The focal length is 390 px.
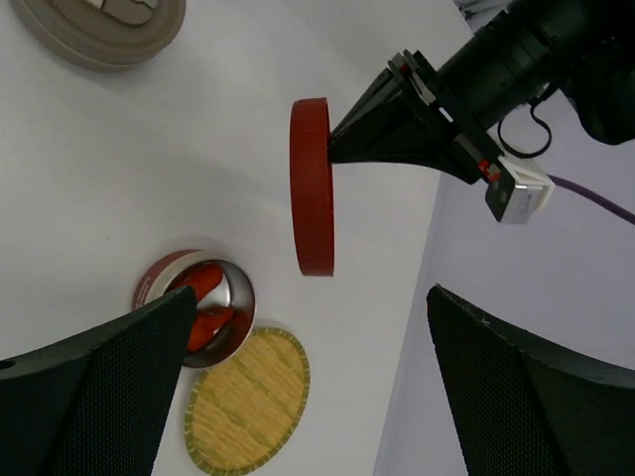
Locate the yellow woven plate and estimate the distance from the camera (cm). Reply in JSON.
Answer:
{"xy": [248, 402], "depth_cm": 47.3}

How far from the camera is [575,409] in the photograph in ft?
0.22

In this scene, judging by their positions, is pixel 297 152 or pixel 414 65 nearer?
pixel 297 152

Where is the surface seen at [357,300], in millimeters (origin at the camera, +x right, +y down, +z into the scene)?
(64, 94, 615)

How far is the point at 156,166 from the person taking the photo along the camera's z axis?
14.77 inches

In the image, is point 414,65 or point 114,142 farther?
point 114,142

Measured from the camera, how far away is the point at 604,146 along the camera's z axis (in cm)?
60.3

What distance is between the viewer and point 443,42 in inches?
28.60

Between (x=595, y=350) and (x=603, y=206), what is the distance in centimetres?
21.5

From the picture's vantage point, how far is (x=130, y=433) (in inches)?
3.95

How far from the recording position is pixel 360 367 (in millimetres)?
635

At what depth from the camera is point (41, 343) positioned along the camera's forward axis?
32.2cm

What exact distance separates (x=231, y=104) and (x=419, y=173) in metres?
0.40

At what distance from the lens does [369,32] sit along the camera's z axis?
22.64 inches

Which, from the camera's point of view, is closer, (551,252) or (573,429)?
(573,429)

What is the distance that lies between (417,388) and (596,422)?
0.70 metres

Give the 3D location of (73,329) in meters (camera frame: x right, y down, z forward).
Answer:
(-0.214, 0.078, 0.338)

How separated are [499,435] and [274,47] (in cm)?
46.9

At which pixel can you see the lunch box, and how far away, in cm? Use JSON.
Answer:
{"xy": [220, 296], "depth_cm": 42.8}
